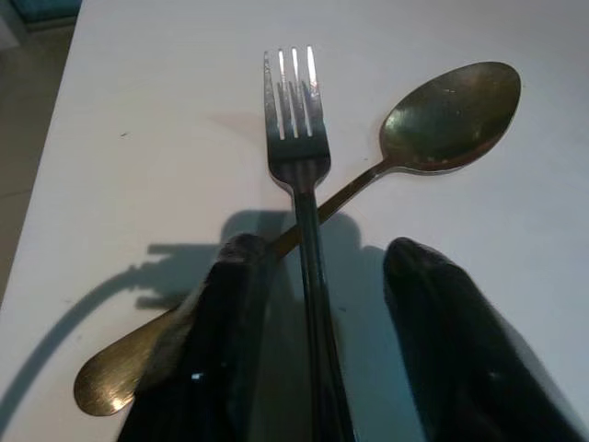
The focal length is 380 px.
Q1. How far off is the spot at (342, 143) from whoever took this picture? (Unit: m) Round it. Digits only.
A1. 0.16

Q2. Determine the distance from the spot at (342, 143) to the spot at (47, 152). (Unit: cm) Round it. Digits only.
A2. 13

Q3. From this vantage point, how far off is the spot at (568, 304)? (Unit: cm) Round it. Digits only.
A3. 11

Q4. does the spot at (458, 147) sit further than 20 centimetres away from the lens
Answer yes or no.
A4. No

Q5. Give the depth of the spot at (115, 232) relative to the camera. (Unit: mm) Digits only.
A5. 139

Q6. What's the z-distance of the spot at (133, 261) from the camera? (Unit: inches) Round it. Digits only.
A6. 5

